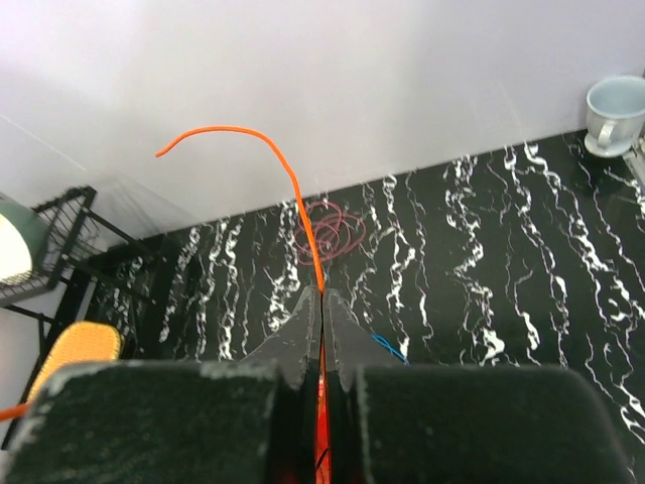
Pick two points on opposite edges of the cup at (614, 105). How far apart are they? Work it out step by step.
Actual span ~ 12.0 cm
Edges: (614, 77), (614, 155)
Span in the image = 155 - 77 = 78 px
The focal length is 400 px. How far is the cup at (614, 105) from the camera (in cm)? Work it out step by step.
Distance = focal length * actual span / span in the image = 400 * 12.0 / 78 = 61.5 cm
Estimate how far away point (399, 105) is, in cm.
64.0
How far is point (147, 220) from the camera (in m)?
0.893
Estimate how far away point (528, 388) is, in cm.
3.3
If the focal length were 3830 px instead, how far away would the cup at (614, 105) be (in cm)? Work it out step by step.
Distance = focal length * actual span / span in the image = 3830 * 12.0 / 78 = 589.2 cm
